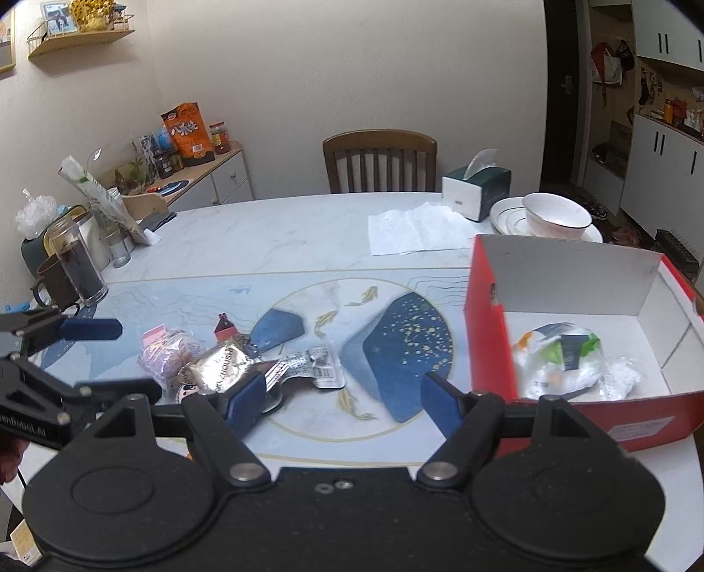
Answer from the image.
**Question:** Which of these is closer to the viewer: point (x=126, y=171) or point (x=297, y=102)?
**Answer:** Point (x=126, y=171).

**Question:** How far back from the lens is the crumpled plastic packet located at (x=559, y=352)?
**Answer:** 25.5 cm.

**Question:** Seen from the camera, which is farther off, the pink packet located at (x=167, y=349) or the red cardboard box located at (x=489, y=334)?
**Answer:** The pink packet.

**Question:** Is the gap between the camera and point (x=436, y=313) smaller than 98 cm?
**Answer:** Yes.

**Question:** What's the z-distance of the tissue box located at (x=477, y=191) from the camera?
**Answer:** 52.3 cm.

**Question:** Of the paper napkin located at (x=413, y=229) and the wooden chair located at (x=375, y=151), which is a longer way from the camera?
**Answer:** The wooden chair.

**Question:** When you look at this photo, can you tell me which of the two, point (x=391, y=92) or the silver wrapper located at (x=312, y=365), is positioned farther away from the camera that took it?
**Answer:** Point (x=391, y=92).

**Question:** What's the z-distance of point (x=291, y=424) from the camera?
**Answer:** 29.8 cm.

